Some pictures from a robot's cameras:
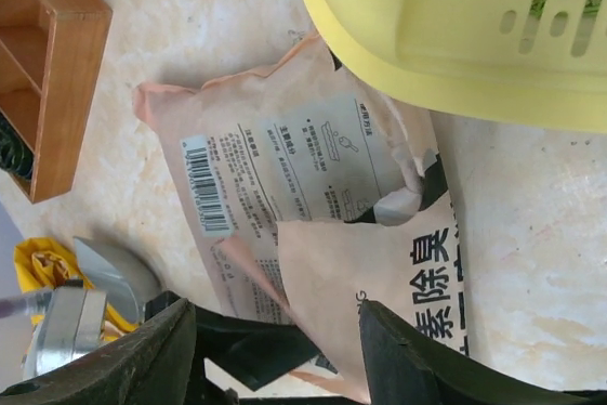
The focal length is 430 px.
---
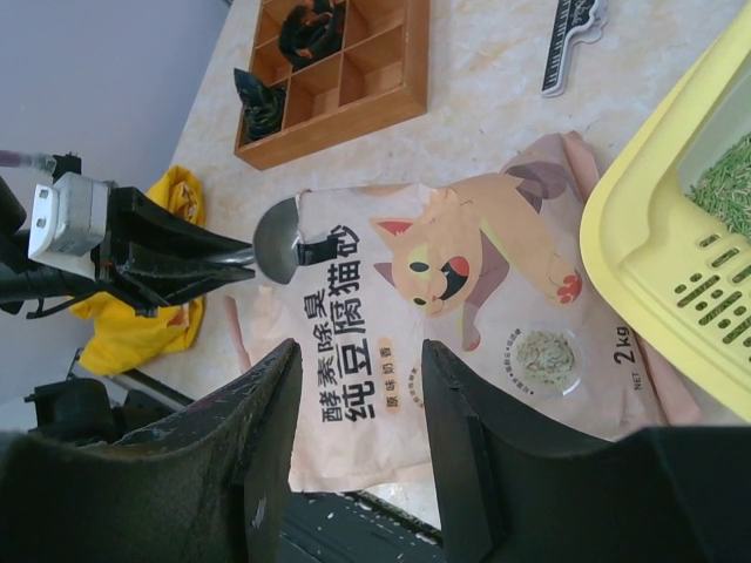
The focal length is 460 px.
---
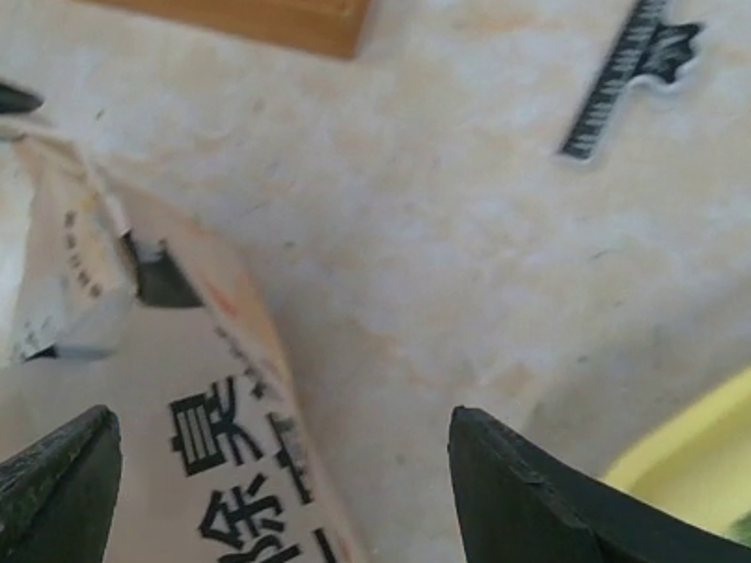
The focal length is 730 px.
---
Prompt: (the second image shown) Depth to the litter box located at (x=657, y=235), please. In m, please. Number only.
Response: 0.253

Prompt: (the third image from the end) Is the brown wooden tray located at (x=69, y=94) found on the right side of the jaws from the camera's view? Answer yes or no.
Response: no

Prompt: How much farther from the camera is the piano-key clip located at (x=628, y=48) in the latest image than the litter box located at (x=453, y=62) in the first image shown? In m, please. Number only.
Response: 0.260

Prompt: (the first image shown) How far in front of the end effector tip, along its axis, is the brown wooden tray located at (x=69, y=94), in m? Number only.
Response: 0.284

